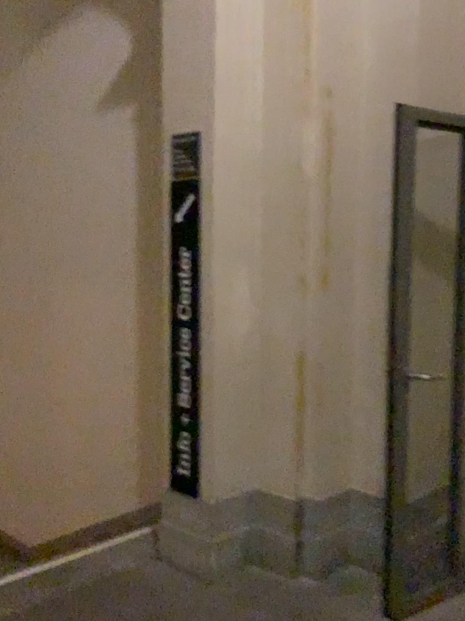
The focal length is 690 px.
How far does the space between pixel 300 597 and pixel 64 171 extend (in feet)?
9.84

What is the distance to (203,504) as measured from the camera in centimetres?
333

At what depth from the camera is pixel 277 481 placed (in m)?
3.36

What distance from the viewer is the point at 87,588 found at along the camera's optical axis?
3.20 metres

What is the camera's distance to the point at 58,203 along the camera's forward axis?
4.63 meters

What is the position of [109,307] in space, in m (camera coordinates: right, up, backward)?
(-0.77, 0.02, -4.37)

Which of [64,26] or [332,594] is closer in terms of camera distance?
[332,594]

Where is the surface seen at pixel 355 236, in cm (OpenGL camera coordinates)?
(57, 35, -322)

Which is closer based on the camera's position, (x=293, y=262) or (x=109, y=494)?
(x=293, y=262)

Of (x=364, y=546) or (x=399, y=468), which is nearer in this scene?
(x=399, y=468)

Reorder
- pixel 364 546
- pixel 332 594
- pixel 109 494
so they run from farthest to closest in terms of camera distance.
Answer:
pixel 109 494 → pixel 364 546 → pixel 332 594

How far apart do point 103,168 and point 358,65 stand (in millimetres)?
1837

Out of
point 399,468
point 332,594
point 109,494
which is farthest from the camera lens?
point 109,494

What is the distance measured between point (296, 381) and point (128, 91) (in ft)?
6.72

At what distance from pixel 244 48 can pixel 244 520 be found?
7.35 feet

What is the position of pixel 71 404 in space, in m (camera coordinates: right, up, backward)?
(-1.07, -0.62, -4.67)

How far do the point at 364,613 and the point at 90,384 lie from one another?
2.33m

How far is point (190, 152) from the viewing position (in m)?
3.19

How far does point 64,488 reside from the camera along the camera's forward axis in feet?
15.6

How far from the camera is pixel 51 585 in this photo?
3.24 meters

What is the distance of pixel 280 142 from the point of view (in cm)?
321

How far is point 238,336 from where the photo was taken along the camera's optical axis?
10.9 ft

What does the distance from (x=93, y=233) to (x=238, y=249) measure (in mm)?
1485
